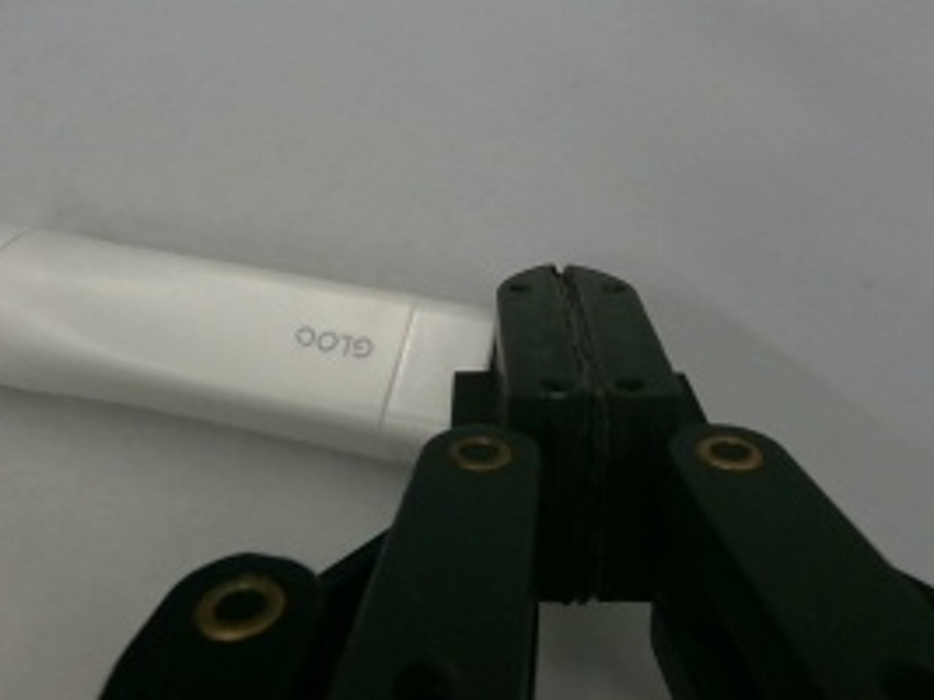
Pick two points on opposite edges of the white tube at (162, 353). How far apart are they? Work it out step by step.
Actual span: about 1.8 cm
Endpoints: (152, 409), (181, 258)
Span in the image = sqrt((181 - 152)^2 + (409 - 258)^2) = 154 px
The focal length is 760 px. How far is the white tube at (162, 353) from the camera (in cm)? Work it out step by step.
Distance = focal length * actual span / span in the image = 760 * 1.8 / 154 = 8.9 cm
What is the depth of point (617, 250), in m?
0.124
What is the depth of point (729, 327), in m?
0.117
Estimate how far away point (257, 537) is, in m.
0.107
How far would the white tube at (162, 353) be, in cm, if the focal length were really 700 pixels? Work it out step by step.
Distance = focal length * actual span / span in the image = 700 * 1.8 / 154 = 8.2 cm
